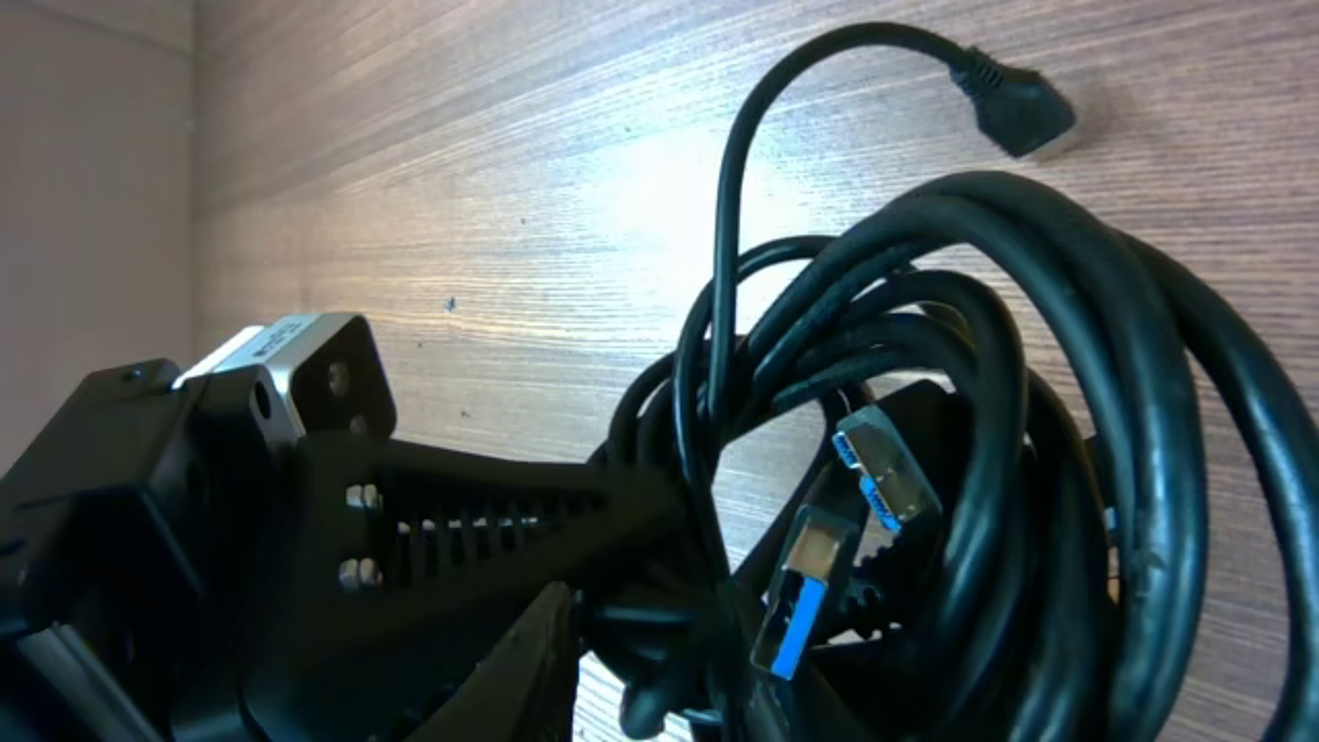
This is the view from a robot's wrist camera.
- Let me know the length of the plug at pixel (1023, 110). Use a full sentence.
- The estimate for the length of the plug at pixel (1023, 110) is 3.9 centimetres.
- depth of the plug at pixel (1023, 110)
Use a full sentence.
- Measured from the camera, the plug at pixel (1023, 110) is 20.6 centimetres away.
